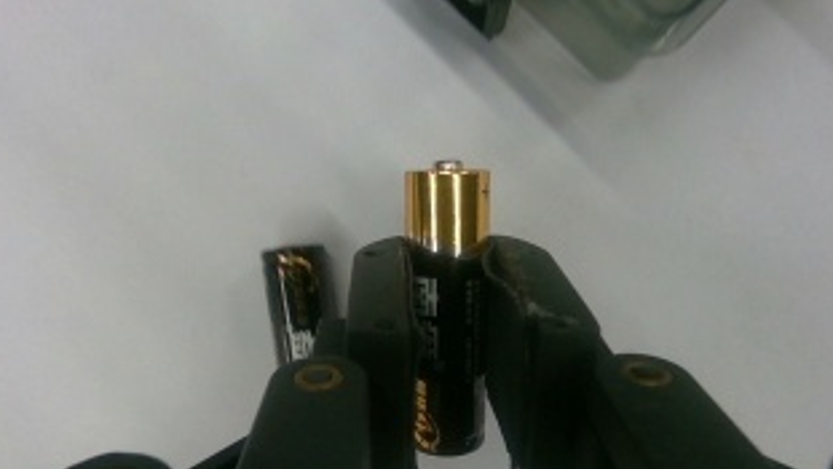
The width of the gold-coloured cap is 0.014 metres.
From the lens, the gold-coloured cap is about 0.094 metres away.
